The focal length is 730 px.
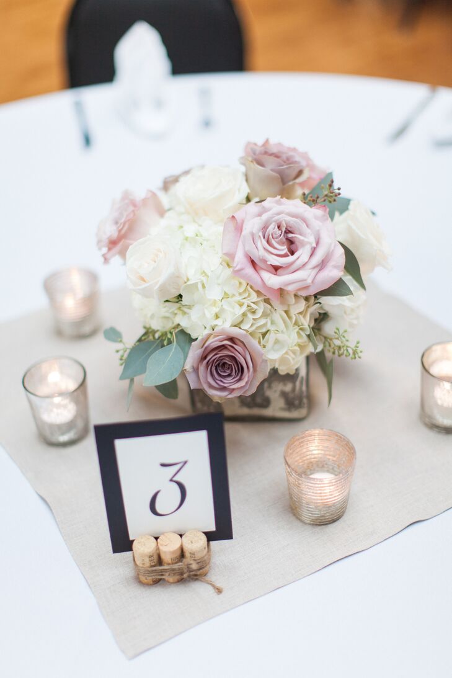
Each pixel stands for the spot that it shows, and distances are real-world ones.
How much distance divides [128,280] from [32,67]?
3.46 metres

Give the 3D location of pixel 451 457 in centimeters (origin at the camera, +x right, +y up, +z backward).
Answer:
(30, -16, -97)

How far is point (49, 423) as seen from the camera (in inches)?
39.8

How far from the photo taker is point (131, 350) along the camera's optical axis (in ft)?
3.20

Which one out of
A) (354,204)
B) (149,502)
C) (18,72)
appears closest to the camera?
(149,502)

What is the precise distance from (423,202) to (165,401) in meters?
0.75

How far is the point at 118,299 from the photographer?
134cm

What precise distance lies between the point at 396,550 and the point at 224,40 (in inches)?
60.7

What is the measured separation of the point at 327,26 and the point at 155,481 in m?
3.93

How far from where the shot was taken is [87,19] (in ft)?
6.25

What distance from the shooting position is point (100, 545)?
2.87 ft

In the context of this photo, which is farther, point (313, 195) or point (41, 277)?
point (41, 277)

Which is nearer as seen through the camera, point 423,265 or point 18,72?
point 423,265

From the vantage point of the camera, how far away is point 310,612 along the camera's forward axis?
79 cm

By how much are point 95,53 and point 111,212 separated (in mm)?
1142

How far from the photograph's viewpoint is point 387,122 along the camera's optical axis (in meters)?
1.70

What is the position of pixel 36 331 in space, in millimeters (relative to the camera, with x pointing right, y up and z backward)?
(-328, 13, -1269)

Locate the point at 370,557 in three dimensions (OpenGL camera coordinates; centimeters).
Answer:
(17, -25, -85)

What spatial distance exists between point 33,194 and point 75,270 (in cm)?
41

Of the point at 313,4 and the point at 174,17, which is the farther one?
the point at 313,4

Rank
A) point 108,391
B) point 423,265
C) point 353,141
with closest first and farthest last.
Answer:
point 108,391 < point 423,265 < point 353,141

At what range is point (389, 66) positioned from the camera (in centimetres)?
381

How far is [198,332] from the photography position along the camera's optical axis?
900 mm
